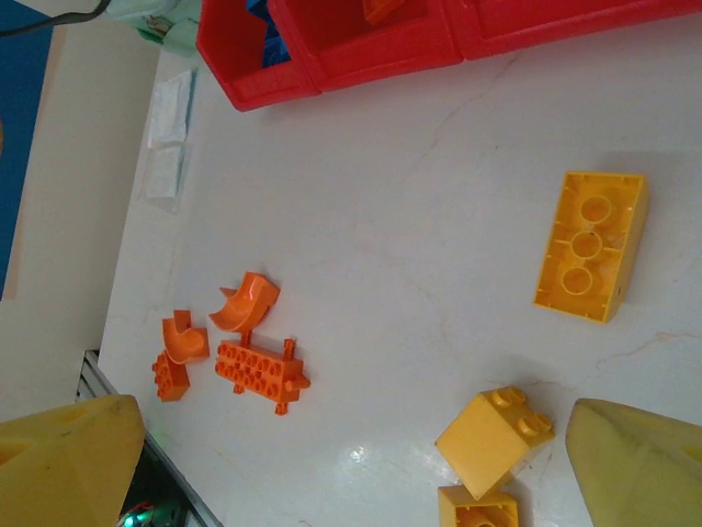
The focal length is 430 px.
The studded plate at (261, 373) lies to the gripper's left.
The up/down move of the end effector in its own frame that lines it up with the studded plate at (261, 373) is 16.1 centimetres down.
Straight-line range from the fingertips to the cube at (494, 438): 12.8 centimetres.
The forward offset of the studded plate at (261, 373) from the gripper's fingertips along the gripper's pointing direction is 19.8 centimetres.
